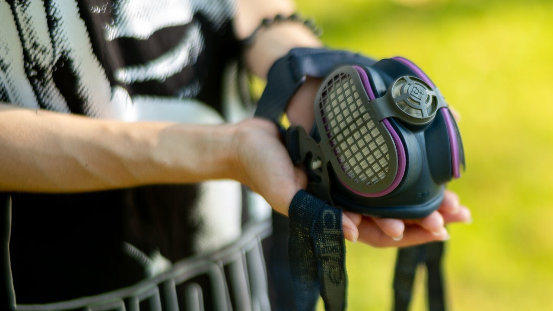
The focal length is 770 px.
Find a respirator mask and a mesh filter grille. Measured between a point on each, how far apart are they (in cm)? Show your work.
Respirator mask: at (369, 131), depth ≈ 54.2 cm
Mesh filter grille: at (353, 132), depth ≈ 54.8 cm
Difference in the image plane ≈ 1.1 cm
Depth difference = 54.8 - 54.2 = 0.6 cm
Distance = sqrt(difference in the image plane^2 + depth difference^2) = sqrt(1.1^2 + 0.6^2) = 1.3 cm
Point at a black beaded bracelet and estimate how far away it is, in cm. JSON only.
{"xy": [281, 20], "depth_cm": 69.6}
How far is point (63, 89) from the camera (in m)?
0.57
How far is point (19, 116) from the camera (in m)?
0.54
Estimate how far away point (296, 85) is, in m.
0.61
